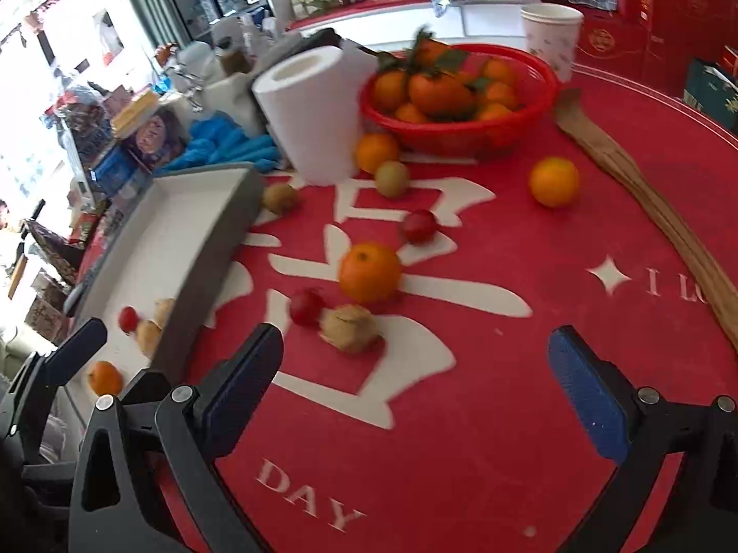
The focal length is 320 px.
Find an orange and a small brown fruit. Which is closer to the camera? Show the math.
Orange: pixel (371, 267), depth ~ 17.1 cm
Small brown fruit: pixel (391, 176), depth ~ 22.6 cm
Comparison: 17.1 < 22.6
Closer to the camera: orange
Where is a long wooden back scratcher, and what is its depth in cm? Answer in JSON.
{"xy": [684, 245], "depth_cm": 15.5}
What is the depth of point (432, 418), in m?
0.14
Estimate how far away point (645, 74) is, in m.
0.93
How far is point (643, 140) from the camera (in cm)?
23.1
